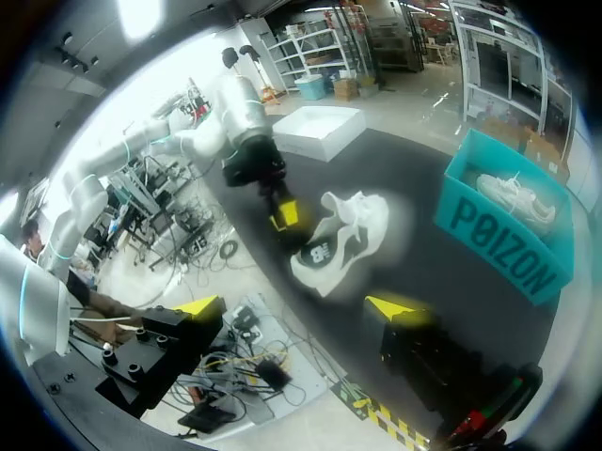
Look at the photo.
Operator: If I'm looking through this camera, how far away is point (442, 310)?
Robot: About 29.9 cm.
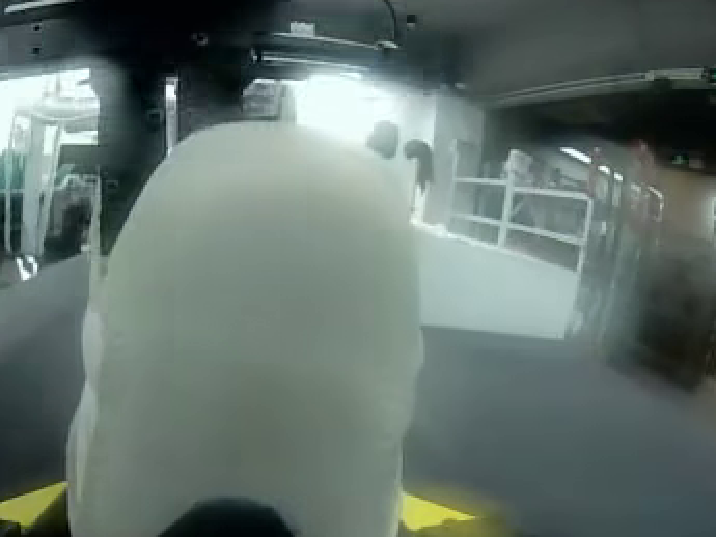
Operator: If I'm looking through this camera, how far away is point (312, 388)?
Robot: About 7.3 cm.
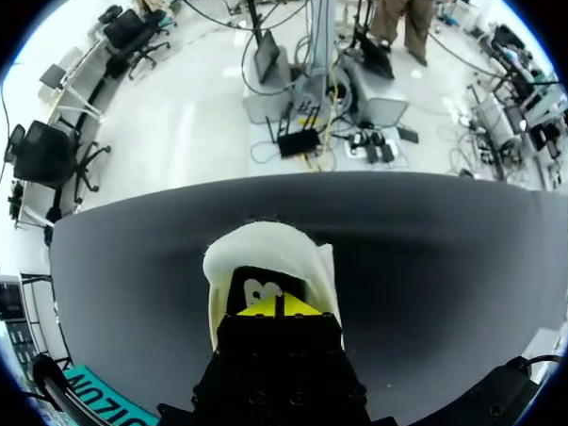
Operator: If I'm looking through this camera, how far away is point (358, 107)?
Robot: About 83.1 cm.
